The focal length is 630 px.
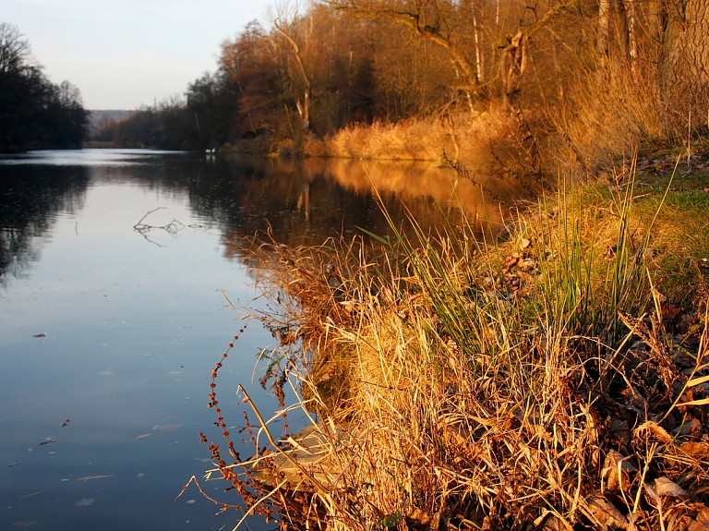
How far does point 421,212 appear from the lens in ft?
40.3

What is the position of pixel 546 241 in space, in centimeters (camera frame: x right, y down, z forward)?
(155, -19, 512)

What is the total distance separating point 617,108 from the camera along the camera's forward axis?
363 inches

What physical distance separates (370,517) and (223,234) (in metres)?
8.89

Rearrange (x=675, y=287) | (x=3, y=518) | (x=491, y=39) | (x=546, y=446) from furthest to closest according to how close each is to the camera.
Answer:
(x=491, y=39) → (x=675, y=287) → (x=3, y=518) → (x=546, y=446)

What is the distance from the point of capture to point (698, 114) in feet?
26.9

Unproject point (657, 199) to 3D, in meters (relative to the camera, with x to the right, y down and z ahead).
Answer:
(2.53, -0.55, 5.29)

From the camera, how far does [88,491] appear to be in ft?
10.5

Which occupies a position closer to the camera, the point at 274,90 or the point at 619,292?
the point at 619,292

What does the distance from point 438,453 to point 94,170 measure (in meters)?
29.0

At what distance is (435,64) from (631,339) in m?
25.4

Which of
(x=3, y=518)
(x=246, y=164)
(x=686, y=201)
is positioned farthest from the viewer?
(x=246, y=164)

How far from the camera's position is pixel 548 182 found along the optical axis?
30.2 ft

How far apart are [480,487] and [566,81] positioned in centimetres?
1669

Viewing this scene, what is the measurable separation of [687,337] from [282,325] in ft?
10.3

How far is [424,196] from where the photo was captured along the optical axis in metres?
15.3

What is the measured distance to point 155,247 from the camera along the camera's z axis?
9867 mm

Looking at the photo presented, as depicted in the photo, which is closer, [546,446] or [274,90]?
[546,446]

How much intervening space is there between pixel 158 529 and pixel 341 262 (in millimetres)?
2588

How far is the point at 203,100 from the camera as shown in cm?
5341

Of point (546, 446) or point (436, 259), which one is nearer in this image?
point (546, 446)

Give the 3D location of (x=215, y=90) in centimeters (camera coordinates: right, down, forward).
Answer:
(-1153, -1456, 5262)

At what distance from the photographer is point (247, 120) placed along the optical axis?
157ft
